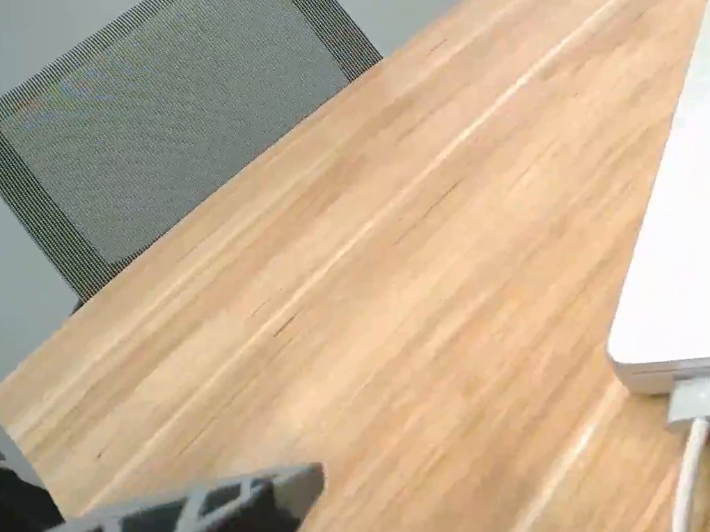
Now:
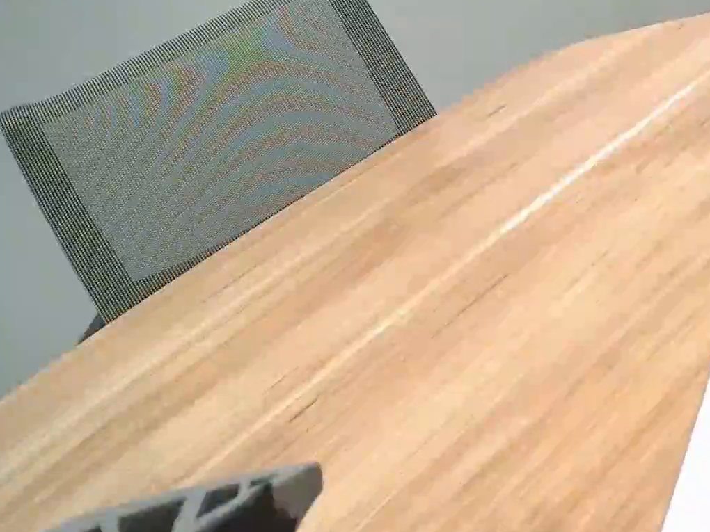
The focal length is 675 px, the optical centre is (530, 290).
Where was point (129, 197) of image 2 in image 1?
[91, 182]
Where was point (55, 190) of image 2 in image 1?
[18, 185]
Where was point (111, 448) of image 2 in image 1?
[107, 397]
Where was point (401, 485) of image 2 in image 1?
[380, 366]
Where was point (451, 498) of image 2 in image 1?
[426, 367]
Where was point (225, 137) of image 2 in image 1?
[177, 110]
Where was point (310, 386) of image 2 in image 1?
[288, 306]
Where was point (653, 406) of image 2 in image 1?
[600, 259]
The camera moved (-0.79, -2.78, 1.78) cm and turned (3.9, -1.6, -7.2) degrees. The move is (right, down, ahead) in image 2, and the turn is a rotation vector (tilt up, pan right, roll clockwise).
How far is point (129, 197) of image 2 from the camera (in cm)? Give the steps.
Same point in image 1: (91, 182)
Lens distortion: too large to triangulate
Depth ≈ 73.1 cm
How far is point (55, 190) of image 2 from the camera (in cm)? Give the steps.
Same point in image 1: (18, 185)
Lens distortion: too large to triangulate
Depth ≈ 69.5 cm
